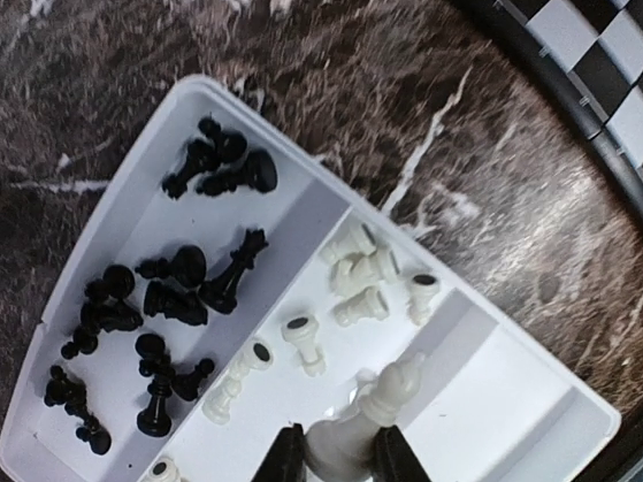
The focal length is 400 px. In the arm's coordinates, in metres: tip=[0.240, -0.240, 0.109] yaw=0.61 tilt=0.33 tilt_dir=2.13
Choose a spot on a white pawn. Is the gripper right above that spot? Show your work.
White pawn: pixel (298, 331)
Where the gripper would land: (340, 441)
Gap right in the image ≈ -0.018 m
Gap up in the image ≈ 0.000 m
Image right, in the arm's axes = (cos(yaw), sin(yaw)) = (cos(0.61), sin(0.61)) = (0.820, 0.573)
Image up, in the arm's axes = (-sin(yaw), cos(yaw)) = (-0.573, 0.820)
Move = gap right * image right + gap up * image up = -0.018 * (0.820, 0.573) + 0.000 * (-0.573, 0.820) = (-0.015, -0.010) m
Goal = tip + move = (0.240, -0.240) + (-0.015, -0.010) = (0.225, -0.250) m
Length of the move = sqrt((-0.015)^2 + (-0.010)^2) = 0.018 m
Lined up (within 0.02 m)? 0.018 < 0.02, so yes
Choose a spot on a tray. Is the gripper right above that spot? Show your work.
Tray: pixel (503, 426)
Where the gripper would land: (340, 441)
Gap right in the image ≈ 0.095 m
Gap up in the image ≈ -0.067 m, ignoring height (the point only appears above the landing spot because of the viewpoint)
Image right, in the arm's axes = (cos(yaw), sin(yaw)) = (cos(0.61), sin(0.61)) = (0.820, 0.573)
Image up, in the arm's axes = (-sin(yaw), cos(yaw)) = (-0.573, 0.820)
Move = gap right * image right + gap up * image up = 0.095 * (0.820, 0.573) + (-0.067) * (-0.573, 0.820) = (0.116, -0.001) m
Goal = tip + move = (0.240, -0.240) + (0.116, -0.001) = (0.356, -0.241) m
Length of the move = sqrt(0.116^2 + (-0.001)^2) = 0.116 m
Lined up (within 0.02 m)? 0.116 >= 0.02, so no
